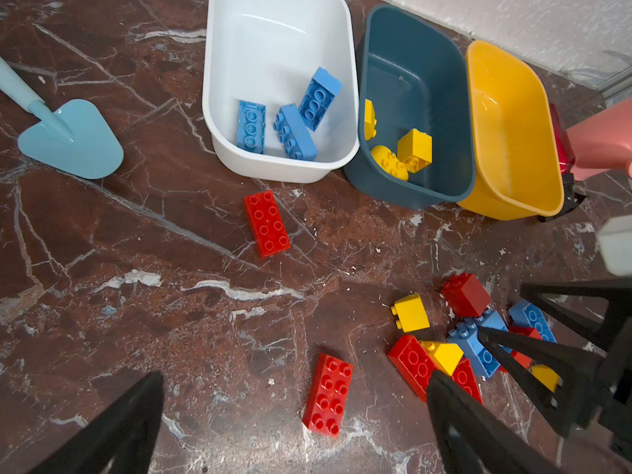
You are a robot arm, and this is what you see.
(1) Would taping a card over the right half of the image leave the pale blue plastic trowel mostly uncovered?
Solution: yes
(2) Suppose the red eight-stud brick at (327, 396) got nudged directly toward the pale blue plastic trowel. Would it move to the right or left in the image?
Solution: left
